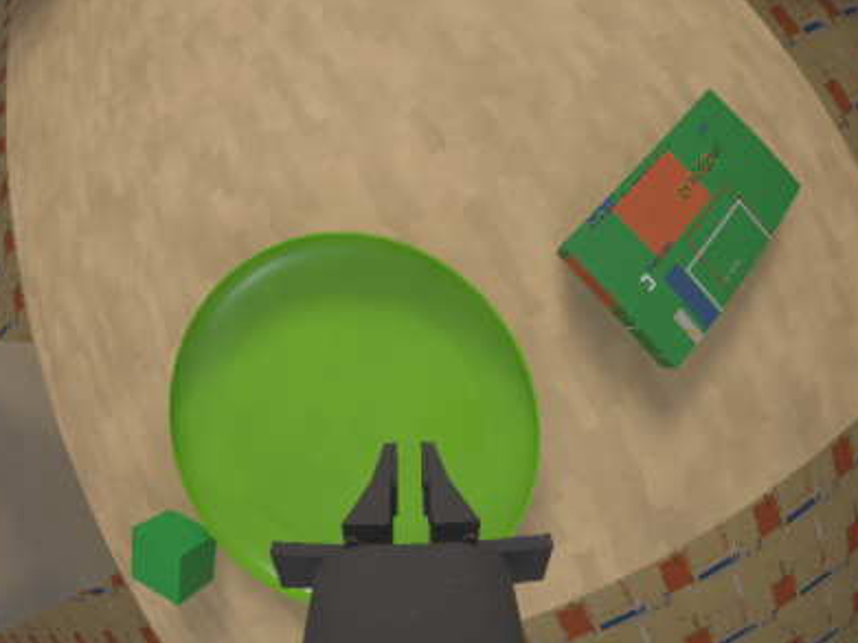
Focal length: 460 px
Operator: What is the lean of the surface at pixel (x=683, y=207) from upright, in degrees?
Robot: 81 degrees.
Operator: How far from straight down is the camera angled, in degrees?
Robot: 9 degrees.
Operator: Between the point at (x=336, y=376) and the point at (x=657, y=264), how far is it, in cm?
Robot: 18.7 cm.
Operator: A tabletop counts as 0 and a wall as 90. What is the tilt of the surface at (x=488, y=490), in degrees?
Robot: 21 degrees.
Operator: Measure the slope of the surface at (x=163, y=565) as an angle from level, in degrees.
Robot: 0 degrees.
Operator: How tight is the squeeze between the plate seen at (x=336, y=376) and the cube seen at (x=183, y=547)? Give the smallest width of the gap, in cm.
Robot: 1.7 cm.
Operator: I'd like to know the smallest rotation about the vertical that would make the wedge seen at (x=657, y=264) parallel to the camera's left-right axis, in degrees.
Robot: 44 degrees.
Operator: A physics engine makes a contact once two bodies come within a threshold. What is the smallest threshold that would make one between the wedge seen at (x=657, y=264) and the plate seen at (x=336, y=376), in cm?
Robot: 4.6 cm.
